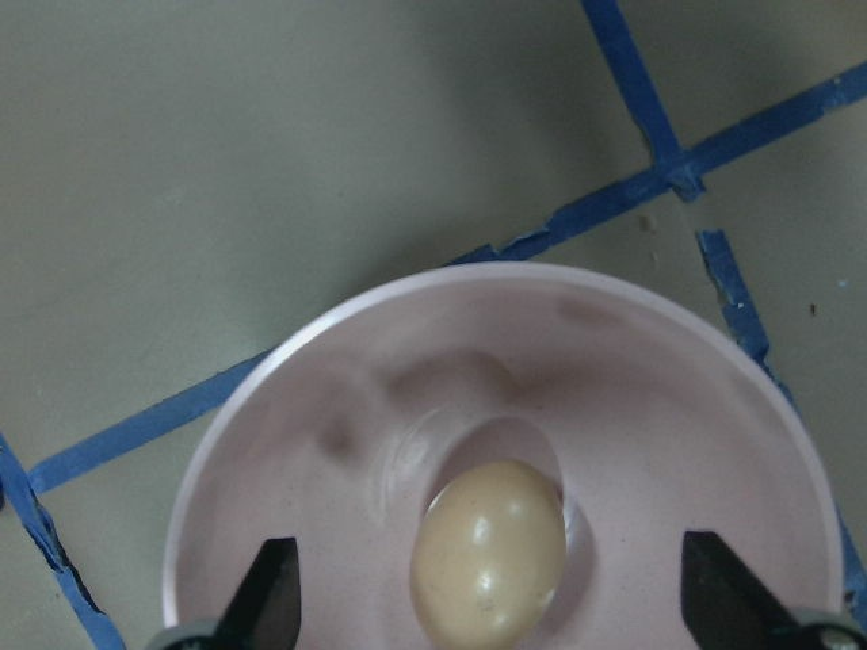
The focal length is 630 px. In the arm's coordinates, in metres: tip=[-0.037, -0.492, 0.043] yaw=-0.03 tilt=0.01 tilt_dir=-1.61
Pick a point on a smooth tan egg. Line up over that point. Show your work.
Smooth tan egg: at (488, 543)
Where the gripper would land: (482, 534)
Error right in the picture ~ 0.001 m
Error up in the picture ~ -0.002 m
Picture right, in the arm's axes = (cos(yaw), sin(yaw)) = (cos(-0.03), sin(-0.03)) = (1.000, -0.030)
Picture up, in the arm's axes = (-sin(yaw), cos(yaw)) = (0.030, 1.000)
Move = error right * picture right + error up * picture up = 0.001 * (1.000, -0.030) + (-0.002) * (0.030, 1.000) = (0.001, -0.002) m
New position = tip + move = (-0.037, -0.492) + (0.001, -0.002) = (-0.036, -0.494) m
Distance to move = sqrt(0.001**2 + (-0.002)**2) = 0.002 m
Lined up before moving (within 0.02 m)? 0.002 < 0.02, so yes
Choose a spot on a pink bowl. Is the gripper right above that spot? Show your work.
Pink bowl: at (313, 393)
Where the gripper would land: (482, 534)
Error right in the picture ~ -0.044 m
Error up in the picture ~ 0.040 m
Picture right, in the arm's axes = (cos(yaw), sin(yaw)) = (cos(-0.03), sin(-0.03)) = (1.000, -0.030)
Picture up, in the arm's axes = (-sin(yaw), cos(yaw)) = (0.030, 1.000)
Move = error right * picture right + error up * picture up = -0.044 * (1.000, -0.030) + 0.040 * (0.030, 1.000) = (-0.043, 0.041) m
New position = tip + move = (-0.037, -0.492) + (-0.043, 0.041) = (-0.080, -0.451) m
Distance to move = sqrt((-0.043)**2 + 0.041**2) = 0.059 m
Lined up (within 0.02 m)? 0.059 >= 0.02, so no
